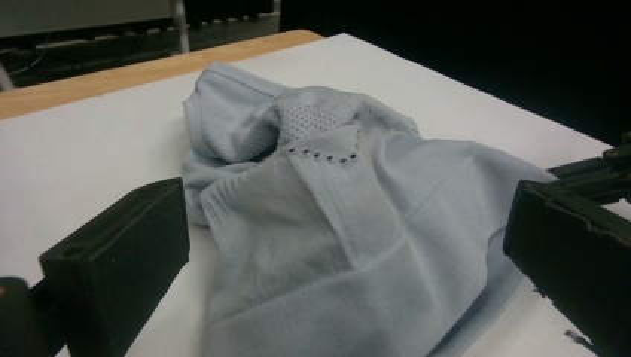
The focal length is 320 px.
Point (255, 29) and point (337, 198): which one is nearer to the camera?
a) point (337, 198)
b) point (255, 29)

a

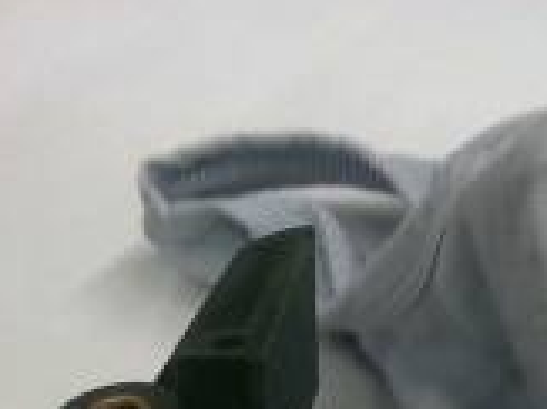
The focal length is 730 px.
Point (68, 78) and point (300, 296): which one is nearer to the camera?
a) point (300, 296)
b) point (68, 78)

a

